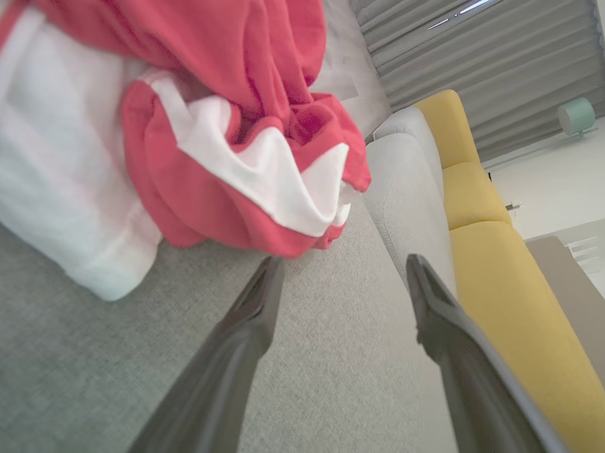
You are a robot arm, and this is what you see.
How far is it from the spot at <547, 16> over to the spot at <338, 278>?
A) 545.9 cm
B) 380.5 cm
B
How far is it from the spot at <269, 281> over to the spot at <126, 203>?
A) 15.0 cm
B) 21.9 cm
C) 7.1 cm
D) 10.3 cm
C
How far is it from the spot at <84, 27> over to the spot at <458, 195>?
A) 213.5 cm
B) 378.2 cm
A
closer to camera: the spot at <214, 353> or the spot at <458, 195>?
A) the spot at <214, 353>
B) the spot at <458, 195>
A
